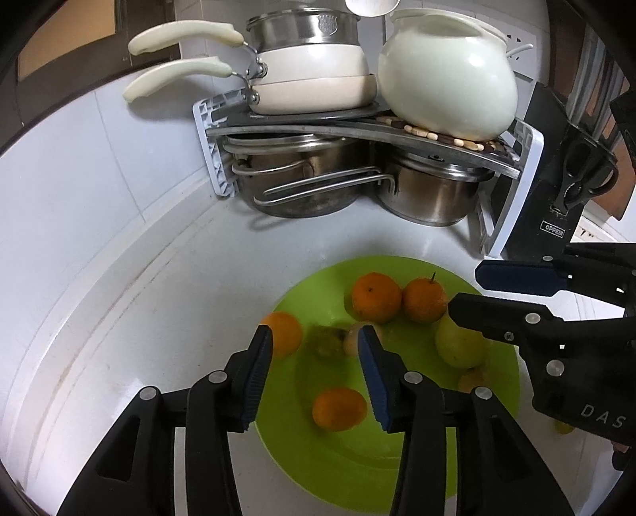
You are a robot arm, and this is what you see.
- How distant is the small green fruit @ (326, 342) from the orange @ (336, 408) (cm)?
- I get 5.0 centimetres.
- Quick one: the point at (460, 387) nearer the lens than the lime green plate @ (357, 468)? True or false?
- False.
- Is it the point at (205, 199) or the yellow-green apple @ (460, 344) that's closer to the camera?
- The yellow-green apple @ (460, 344).
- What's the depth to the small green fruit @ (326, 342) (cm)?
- That's 17.0 centimetres.
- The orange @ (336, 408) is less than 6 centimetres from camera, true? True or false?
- False.
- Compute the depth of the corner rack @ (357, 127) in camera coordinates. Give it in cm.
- 20.7 centimetres or so.
